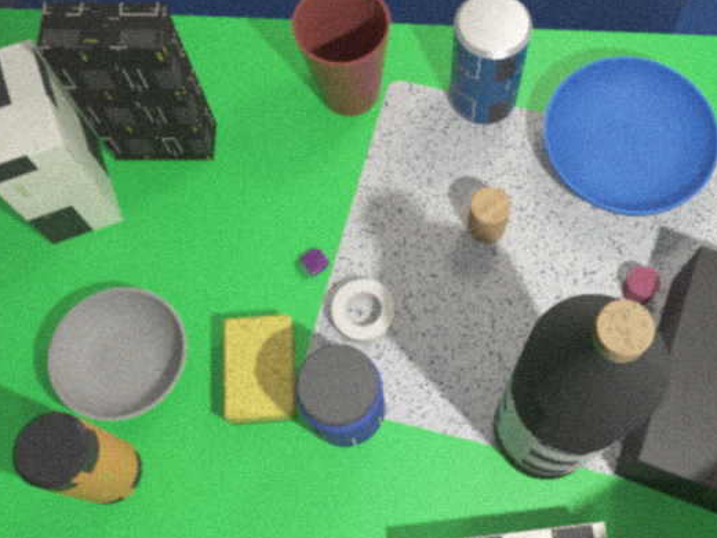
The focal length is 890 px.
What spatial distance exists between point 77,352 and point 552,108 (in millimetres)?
470

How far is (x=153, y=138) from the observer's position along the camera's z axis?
810 millimetres

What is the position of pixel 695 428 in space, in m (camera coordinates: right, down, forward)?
(0.253, 0.120, 0.650)

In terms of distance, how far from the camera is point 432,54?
2.872 feet

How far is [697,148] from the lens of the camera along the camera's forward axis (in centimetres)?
80.3

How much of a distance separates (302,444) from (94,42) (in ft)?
1.17

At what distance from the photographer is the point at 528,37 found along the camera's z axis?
0.74m

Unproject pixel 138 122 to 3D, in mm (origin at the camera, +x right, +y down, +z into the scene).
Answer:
(-187, -126, 782)

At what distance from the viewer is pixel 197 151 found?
83.1cm

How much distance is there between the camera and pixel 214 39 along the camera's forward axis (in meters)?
0.90

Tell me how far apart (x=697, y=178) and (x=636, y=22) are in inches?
24.34

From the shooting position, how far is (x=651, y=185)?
2.654 ft

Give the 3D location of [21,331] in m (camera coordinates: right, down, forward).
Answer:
(-0.291, 0.054, 0.804)

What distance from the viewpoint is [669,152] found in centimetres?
81.9

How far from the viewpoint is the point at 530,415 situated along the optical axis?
1.840 feet
